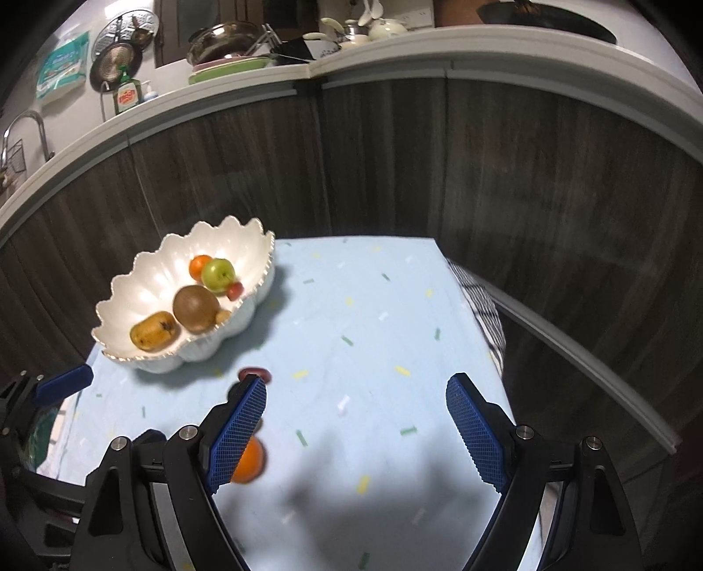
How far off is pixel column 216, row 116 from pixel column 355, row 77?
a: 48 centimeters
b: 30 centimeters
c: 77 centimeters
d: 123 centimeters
b: 30 centimeters
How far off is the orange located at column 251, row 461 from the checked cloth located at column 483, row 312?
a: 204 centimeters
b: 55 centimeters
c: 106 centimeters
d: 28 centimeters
d: 28 centimeters
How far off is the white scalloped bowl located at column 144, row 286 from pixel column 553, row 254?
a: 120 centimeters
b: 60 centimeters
b: 60 centimeters
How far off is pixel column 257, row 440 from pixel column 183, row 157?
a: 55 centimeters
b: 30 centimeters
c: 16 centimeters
a: 55 centimeters
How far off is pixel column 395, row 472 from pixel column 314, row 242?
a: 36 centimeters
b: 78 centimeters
a: 36 centimeters
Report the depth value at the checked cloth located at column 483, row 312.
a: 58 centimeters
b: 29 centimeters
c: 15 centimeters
b: 29 centimeters
